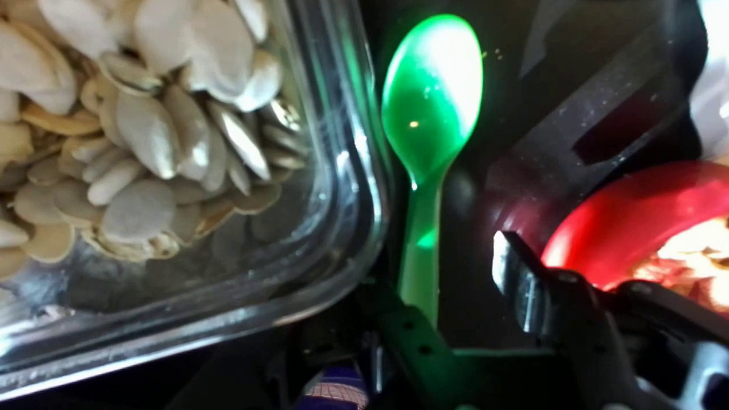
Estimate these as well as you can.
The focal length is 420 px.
Q1. Estimate the camera's range to the point at x=7, y=119. I need it in cm. Number only.
A1. 9.5

Q2. farther from camera: the point at x=590, y=327 than the point at x=38, y=319?
A2. No

Q3. Estimate the distance from the camera to the point at x=703, y=326. I need it in cm. Number only.
A3. 10.1

Q4. How much deeper does the point at x=480, y=46 sit in the image than the point at x=629, y=371? I need it in cm. Number only.
A4. 6.0

Q5. How far away from the viewer does the point at x=220, y=276 sit? I need it in cm. Number only.
A5. 11.2

